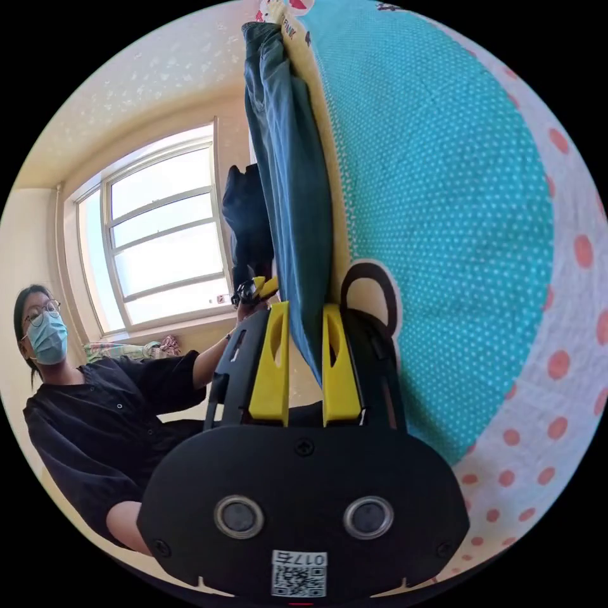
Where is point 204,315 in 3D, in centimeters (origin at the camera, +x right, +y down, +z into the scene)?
(-94.1, 3.0, 148.3)

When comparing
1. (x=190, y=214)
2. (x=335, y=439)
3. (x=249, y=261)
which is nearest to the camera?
(x=335, y=439)

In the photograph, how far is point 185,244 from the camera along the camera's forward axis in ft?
4.171

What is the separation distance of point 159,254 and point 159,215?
34.8 cm

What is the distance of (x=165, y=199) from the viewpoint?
1.050 meters

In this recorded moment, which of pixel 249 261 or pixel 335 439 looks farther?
pixel 249 261

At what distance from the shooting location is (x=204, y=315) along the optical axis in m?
1.487

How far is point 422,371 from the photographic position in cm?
6.4

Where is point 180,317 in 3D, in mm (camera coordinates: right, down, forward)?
(-1202, 55, 1445)

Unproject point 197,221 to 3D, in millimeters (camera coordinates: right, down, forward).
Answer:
(-911, -756, 1221)

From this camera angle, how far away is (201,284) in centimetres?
143.0

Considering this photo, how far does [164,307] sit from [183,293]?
0.886 ft

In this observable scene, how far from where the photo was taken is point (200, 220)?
1.225m

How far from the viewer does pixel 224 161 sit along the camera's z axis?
943 mm

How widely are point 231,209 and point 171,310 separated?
5.114 feet

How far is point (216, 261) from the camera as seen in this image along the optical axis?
1.406m

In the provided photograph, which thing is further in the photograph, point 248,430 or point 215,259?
point 215,259

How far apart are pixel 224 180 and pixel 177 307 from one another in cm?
119.6

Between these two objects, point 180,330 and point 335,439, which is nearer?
point 335,439

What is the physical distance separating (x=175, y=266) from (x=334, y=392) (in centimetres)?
177.2

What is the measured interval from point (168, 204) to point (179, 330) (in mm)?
1113

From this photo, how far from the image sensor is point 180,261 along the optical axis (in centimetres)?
131.1

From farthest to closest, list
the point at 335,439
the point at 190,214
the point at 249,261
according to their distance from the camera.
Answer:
the point at 190,214, the point at 249,261, the point at 335,439
